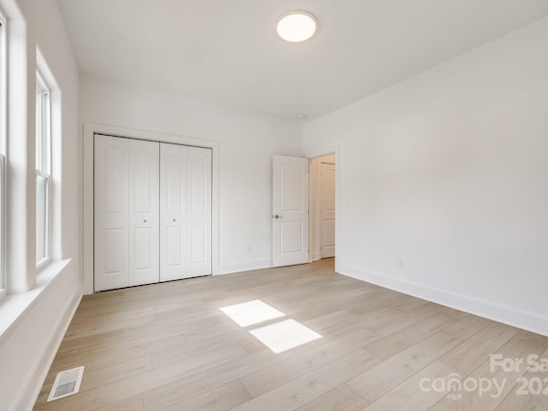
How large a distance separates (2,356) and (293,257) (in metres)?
3.91

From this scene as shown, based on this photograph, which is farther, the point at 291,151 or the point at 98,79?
the point at 291,151

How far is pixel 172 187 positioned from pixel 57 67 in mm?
1836

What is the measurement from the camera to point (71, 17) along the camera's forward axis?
2.29 meters

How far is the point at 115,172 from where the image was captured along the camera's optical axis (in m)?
3.40

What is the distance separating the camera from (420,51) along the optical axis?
8.65 feet

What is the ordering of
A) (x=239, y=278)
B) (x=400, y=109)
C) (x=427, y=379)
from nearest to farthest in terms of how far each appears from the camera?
(x=427, y=379), (x=400, y=109), (x=239, y=278)

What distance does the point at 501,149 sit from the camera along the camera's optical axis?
2378 mm

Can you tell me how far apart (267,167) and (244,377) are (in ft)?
11.1

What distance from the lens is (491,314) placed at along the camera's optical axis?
2416 millimetres

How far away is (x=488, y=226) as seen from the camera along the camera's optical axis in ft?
8.07

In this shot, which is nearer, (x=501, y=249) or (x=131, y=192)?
(x=501, y=249)

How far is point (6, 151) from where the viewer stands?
143cm

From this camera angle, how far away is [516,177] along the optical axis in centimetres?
229

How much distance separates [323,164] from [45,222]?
4587mm

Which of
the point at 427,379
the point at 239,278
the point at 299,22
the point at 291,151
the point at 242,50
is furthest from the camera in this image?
the point at 291,151

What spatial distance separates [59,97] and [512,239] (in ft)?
13.9

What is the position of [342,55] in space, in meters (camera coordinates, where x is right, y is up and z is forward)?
(0.74, 1.61, 2.75)

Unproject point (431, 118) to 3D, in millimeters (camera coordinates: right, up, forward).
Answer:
(1821, 997, 2923)

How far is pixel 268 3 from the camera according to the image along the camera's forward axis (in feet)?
6.79

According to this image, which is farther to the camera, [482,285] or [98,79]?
[98,79]

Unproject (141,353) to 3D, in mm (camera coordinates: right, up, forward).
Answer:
(-970, -1087, 1923)

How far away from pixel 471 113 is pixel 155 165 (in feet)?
12.6
